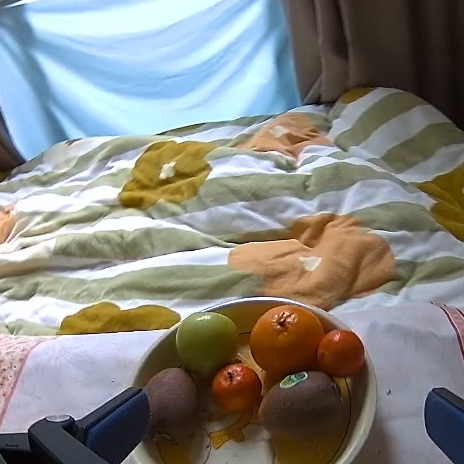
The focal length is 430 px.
How wide must the gripper open to fit around the green apple at (207, 342)?

55 mm

What is the Euclidean distance between the cream bowl at (364, 415) and the green apple at (207, 342)?

138 mm

Which has the larger depth value, the green apple at (207, 342) or the blue sheet at (139, 56)?

The blue sheet

